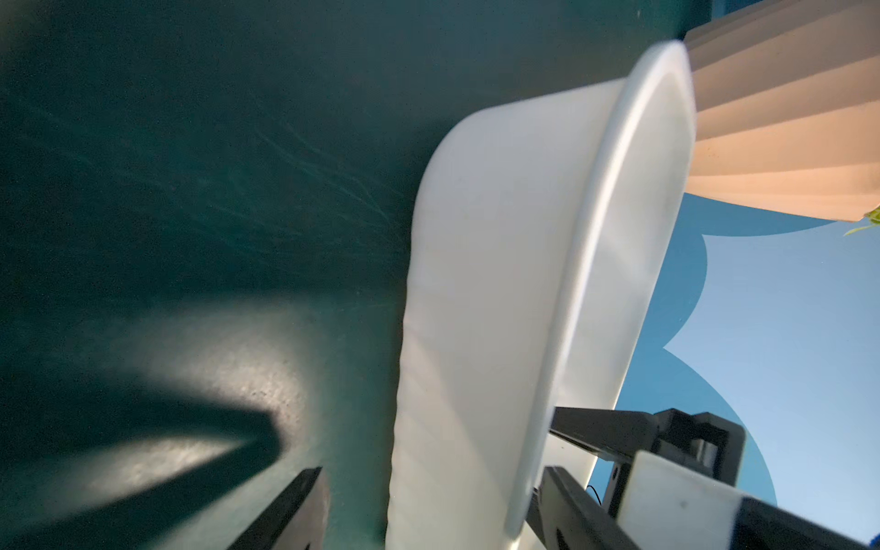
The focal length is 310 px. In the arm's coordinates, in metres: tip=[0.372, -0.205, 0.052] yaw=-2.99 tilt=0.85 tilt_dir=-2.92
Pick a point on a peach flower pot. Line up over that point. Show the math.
Peach flower pot: at (784, 120)
Where the gripper would land: (435, 463)
Error right in the image ≈ 0.352 m
Error up in the image ≈ 0.101 m
Image right, in the arm's axes = (cos(yaw), sin(yaw)) = (cos(-2.99), sin(-2.99)) = (-0.989, -0.151)
Image up, in the arm's axes = (-sin(yaw), cos(yaw)) = (0.151, -0.989)
Move = error right × image right + error up × image up = 0.352 × (-0.989, -0.151) + 0.101 × (0.151, -0.989) = (-0.333, -0.153) m
New position = tip + move = (0.372, -0.205) + (-0.333, -0.153) = (0.039, -0.358) m
Length of the move = √((-0.333)² + (-0.153)²) = 0.366 m
Already lined up (within 0.02 m)? 0.366 ≥ 0.02, so no
